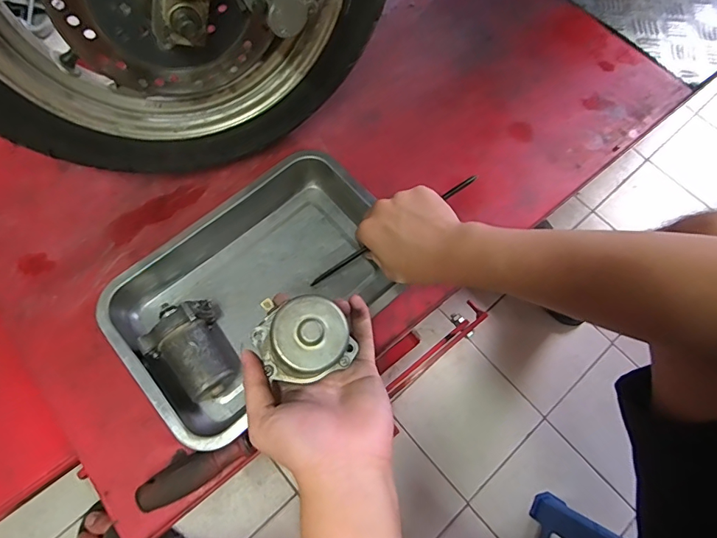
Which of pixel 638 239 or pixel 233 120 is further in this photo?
pixel 233 120

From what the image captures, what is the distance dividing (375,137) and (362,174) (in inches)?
2.29

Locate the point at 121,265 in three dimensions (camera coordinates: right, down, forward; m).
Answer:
(-0.276, -0.004, 0.519)

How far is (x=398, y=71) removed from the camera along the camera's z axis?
63.1cm

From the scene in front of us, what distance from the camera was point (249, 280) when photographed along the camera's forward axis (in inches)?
20.57

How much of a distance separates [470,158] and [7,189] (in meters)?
0.581

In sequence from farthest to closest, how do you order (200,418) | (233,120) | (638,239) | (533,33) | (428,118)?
1. (533,33)
2. (428,118)
3. (233,120)
4. (200,418)
5. (638,239)

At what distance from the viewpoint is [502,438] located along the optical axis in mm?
782

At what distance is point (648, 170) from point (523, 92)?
1.665 ft

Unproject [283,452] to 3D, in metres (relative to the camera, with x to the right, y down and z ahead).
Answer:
(-0.048, 0.118, 0.288)

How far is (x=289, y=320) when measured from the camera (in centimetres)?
28.0

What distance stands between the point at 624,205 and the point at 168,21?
914 mm

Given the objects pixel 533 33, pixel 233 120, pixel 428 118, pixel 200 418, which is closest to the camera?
pixel 200 418

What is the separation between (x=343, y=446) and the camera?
11.42 inches

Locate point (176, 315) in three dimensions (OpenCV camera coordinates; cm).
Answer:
(-18.0, 4.5, 44.2)

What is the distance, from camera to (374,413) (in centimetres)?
30.9

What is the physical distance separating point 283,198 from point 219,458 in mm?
294

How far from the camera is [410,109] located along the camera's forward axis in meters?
0.615

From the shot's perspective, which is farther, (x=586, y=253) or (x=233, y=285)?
(x=233, y=285)

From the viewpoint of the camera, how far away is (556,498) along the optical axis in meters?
0.735

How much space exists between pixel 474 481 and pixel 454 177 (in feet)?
1.676

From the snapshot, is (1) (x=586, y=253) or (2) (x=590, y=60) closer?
(1) (x=586, y=253)

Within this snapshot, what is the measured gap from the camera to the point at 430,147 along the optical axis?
0.596 m
